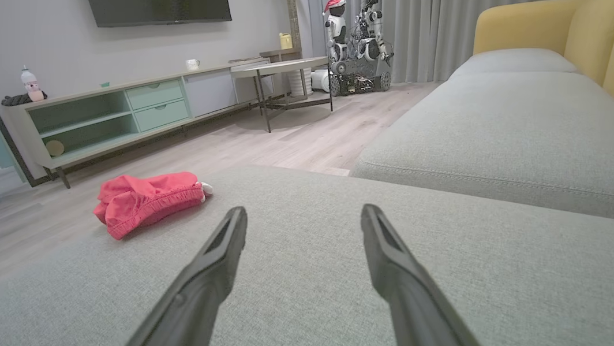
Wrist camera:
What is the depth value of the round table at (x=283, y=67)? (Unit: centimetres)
208 centimetres
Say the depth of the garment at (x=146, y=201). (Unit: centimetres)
36 centimetres
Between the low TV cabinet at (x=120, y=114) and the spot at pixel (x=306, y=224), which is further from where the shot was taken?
the low TV cabinet at (x=120, y=114)
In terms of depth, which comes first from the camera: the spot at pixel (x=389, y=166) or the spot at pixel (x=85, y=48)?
the spot at pixel (x=389, y=166)
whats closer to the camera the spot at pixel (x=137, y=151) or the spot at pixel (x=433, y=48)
the spot at pixel (x=137, y=151)
